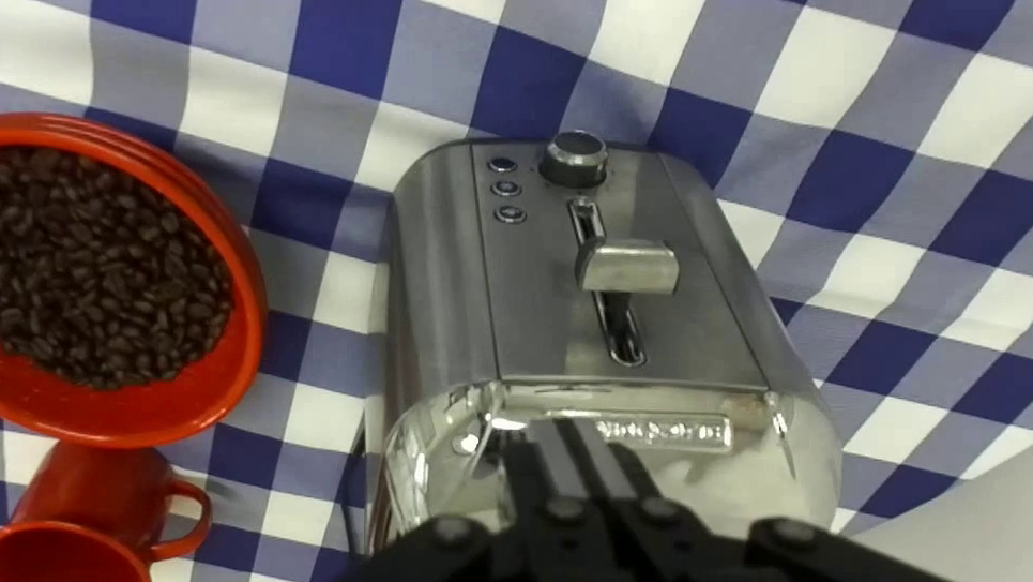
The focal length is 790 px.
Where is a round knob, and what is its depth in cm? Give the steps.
Location: (574, 157)
Edge pixels: (546, 152), (604, 166)
Size in the image = √((604 - 546)² + (166 - 152)²) = 60 px
Real size ≈ 2.4 cm
Distance from the camera = focal length · real size / size in the image = 790 · 2.4 / 60 = 31.6 cm
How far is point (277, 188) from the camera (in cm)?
37.6
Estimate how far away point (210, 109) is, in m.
0.353
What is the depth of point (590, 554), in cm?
11.6
